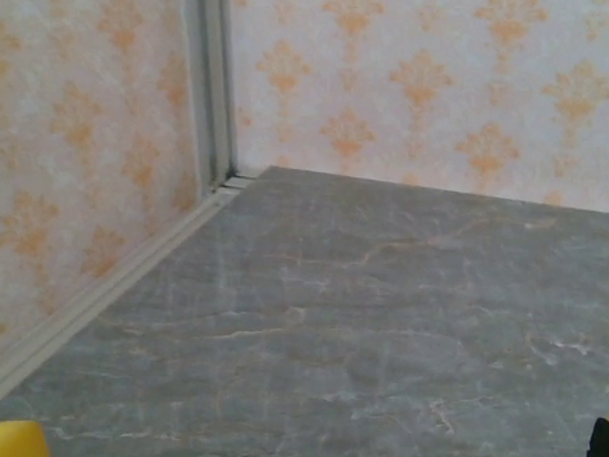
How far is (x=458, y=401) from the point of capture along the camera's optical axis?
0.287 metres

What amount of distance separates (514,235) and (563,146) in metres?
0.119

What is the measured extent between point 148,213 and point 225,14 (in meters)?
0.214

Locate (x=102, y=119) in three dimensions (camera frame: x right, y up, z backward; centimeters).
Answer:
(-16.8, 9.0, -45.9)

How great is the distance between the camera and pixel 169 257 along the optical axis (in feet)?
1.380

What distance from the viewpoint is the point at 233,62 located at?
0.586 meters

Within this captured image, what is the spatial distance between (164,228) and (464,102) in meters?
0.324

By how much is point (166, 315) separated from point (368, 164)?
0.303 meters

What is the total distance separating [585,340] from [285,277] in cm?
20.0

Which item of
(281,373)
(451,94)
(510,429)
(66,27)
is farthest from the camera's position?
(451,94)

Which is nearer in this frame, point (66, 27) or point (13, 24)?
point (13, 24)

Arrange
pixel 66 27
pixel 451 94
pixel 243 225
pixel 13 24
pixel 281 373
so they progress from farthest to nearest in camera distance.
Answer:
pixel 451 94 → pixel 243 225 → pixel 66 27 → pixel 13 24 → pixel 281 373

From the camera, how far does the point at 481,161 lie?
542 mm

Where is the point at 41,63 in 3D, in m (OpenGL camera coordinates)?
(-0.185, 0.116, -0.389)

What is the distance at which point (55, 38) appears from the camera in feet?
1.305

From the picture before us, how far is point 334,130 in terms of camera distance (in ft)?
1.909

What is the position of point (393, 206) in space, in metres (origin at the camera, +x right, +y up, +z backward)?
(0.082, 0.020, -0.507)

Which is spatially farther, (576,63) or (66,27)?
(576,63)

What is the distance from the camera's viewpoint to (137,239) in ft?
1.732

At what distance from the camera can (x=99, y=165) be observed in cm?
46.4

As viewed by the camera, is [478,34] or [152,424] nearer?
[152,424]

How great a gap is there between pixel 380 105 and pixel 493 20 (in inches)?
5.04

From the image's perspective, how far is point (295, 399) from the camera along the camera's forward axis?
289mm
